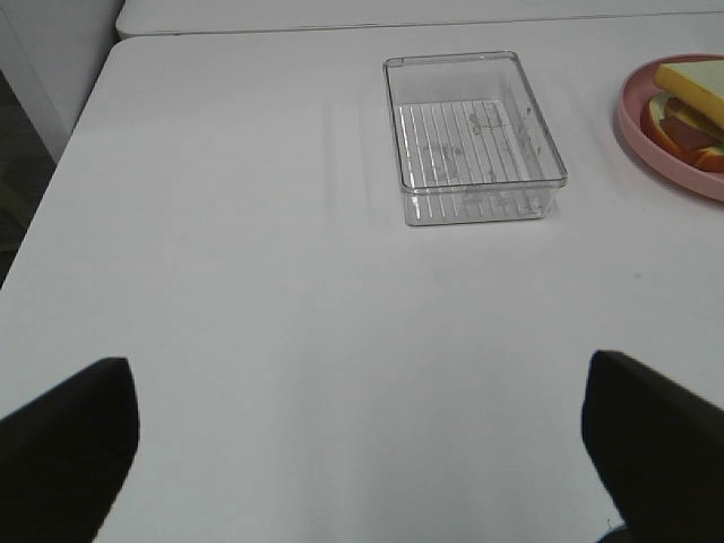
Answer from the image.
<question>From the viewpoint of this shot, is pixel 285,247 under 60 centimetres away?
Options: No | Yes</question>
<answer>Yes</answer>
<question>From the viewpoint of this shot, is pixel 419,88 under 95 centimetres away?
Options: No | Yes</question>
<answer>Yes</answer>
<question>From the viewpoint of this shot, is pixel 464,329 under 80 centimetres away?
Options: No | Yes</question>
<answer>Yes</answer>
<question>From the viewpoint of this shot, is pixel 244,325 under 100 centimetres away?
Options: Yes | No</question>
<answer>Yes</answer>
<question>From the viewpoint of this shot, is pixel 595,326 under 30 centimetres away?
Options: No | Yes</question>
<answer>No</answer>
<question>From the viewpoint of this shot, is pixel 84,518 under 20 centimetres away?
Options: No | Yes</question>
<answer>Yes</answer>
